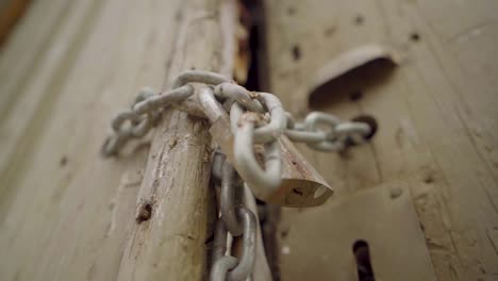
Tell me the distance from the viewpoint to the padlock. 191 millimeters
